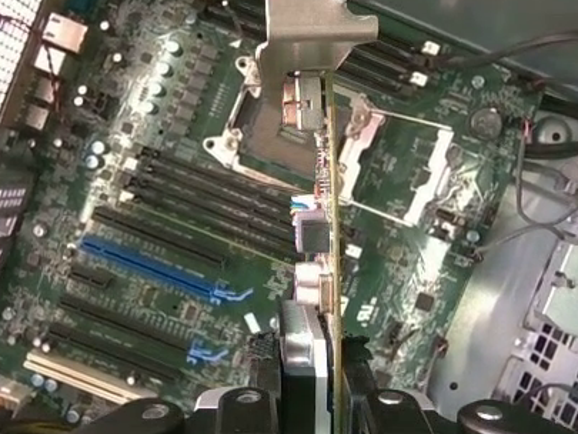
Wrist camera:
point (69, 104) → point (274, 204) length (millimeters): 145
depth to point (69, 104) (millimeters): 350
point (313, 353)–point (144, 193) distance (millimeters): 239
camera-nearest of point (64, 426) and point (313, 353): point (313, 353)
